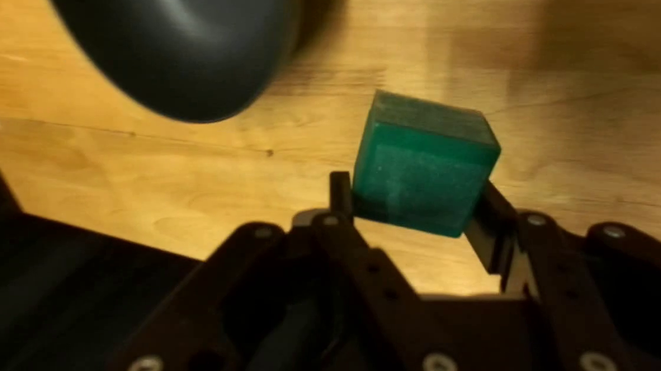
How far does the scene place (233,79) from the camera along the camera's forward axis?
0.286 metres

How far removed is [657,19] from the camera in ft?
0.676

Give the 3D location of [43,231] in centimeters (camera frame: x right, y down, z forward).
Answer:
(-38.3, 6.2, 58.2)

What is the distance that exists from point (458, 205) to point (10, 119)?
1.816 feet

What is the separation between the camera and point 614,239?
0.115 metres

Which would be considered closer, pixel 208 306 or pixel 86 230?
pixel 208 306

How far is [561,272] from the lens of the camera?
0.094 m

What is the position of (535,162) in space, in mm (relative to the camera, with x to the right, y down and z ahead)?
(126, -14, 266)

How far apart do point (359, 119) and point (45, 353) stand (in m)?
0.427

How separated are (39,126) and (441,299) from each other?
20.90 inches

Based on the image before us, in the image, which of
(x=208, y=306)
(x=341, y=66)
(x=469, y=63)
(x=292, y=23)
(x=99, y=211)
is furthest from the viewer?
(x=99, y=211)

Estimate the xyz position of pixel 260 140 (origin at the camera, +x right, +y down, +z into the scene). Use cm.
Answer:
(-5.7, -3.7, 35.4)

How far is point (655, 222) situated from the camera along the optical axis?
0.254 m

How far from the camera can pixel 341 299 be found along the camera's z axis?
0.100 metres

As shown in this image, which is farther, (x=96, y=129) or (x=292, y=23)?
(x=96, y=129)

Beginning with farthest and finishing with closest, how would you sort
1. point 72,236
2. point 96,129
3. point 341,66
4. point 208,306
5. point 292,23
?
point 72,236, point 96,129, point 341,66, point 292,23, point 208,306

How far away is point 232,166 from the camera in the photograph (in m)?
0.384

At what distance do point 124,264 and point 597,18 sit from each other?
540 mm

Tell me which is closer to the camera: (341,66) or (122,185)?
(341,66)

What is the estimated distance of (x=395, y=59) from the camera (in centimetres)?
27.1

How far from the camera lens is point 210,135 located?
0.376m

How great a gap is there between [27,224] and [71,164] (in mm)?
170

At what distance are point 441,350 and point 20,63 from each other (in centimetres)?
52.0
